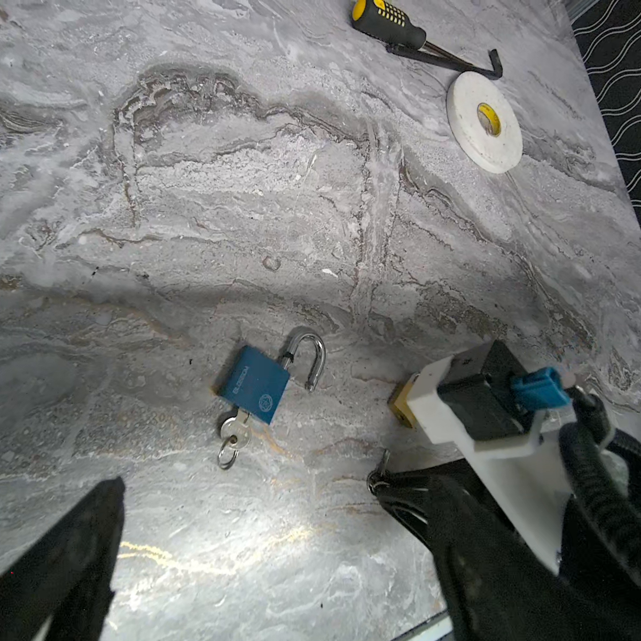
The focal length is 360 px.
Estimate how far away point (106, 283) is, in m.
0.216
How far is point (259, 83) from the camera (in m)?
0.303
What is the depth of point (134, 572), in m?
0.190
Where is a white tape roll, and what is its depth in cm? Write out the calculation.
Pixel: (484, 123)
Edge pixels: (459, 75), (507, 170)
Apparent size = √((507 - 459)² + (170 - 75)²) = 106 px
True size ≈ 11.8 cm
Distance = focal length × true size / apparent size = 360 × 11.8 / 106 = 40.1 cm
